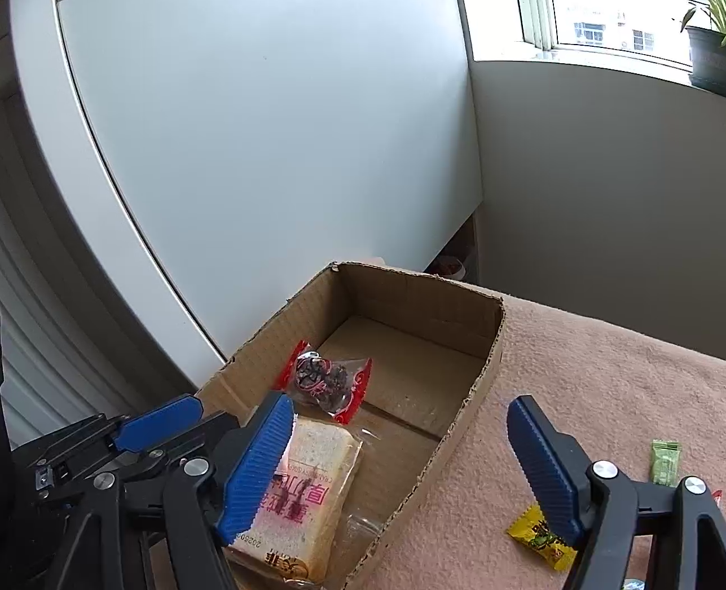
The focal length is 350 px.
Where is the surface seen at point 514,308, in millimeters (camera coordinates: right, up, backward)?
(138, -12, -297)

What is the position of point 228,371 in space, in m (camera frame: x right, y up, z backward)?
(-0.105, -0.058, -0.251)

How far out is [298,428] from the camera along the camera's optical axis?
0.703 feet

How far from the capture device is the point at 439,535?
17.3cm

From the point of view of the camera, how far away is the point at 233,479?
7.2cm

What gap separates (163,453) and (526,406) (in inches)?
5.53

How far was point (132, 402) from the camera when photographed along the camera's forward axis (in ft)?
1.16

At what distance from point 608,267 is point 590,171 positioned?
21.7 cm

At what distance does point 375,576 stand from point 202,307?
0.821ft

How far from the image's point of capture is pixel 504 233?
2.427 ft

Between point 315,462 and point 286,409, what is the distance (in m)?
0.11

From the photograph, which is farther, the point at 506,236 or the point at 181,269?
the point at 506,236

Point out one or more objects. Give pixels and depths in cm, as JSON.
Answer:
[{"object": "yellow candy", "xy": [542, 537], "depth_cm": 14.6}, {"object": "bench", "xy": [650, 379], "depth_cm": 20.0}]

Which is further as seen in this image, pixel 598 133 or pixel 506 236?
pixel 506 236

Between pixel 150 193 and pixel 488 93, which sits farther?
pixel 488 93

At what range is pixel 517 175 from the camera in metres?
0.63

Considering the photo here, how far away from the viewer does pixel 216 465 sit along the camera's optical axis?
0.08 m

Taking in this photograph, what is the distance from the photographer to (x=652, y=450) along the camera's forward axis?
0.16 m
